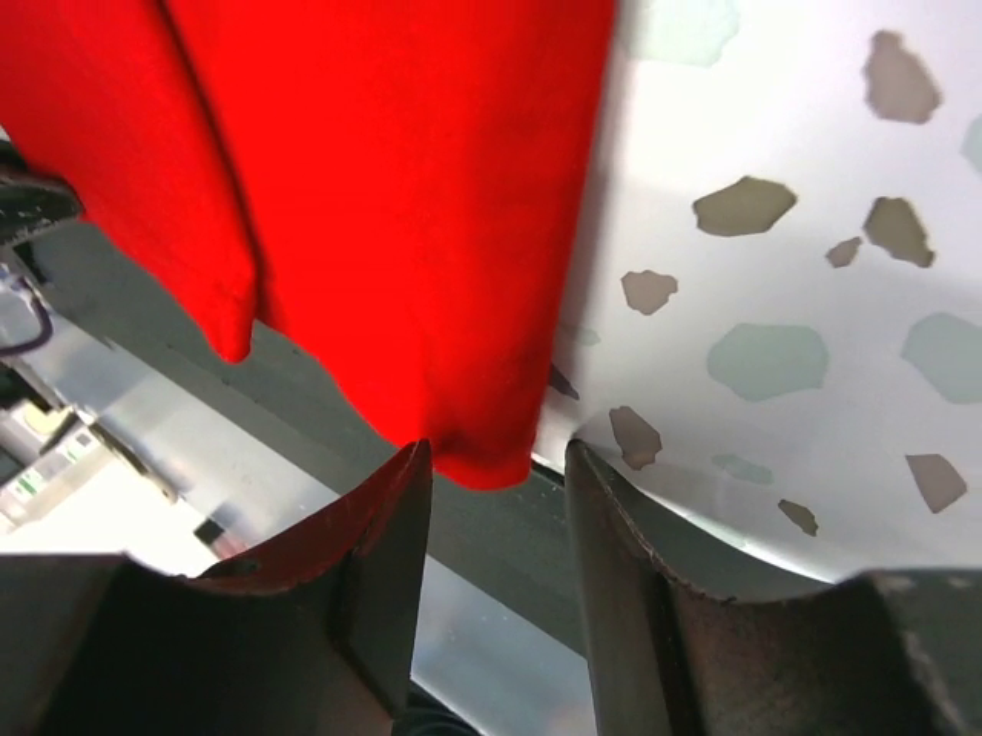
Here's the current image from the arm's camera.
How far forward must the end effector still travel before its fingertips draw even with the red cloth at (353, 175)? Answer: Approximately 2 centimetres.
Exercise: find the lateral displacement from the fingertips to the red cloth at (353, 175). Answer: Left: 3 centimetres.
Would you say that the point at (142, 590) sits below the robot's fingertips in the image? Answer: Yes.
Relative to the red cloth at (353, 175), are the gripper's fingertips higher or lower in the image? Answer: Lower.
